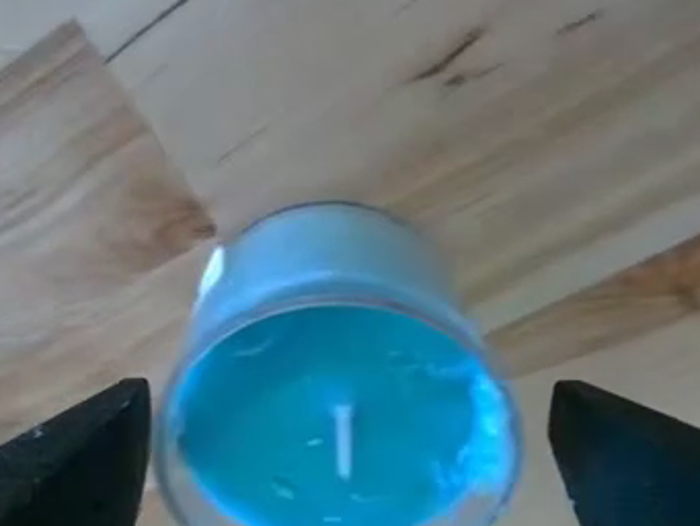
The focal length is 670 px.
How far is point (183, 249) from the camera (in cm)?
12.5
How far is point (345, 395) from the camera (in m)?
0.10
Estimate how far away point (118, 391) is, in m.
0.10
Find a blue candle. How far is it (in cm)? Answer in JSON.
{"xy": [339, 403], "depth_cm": 9.6}
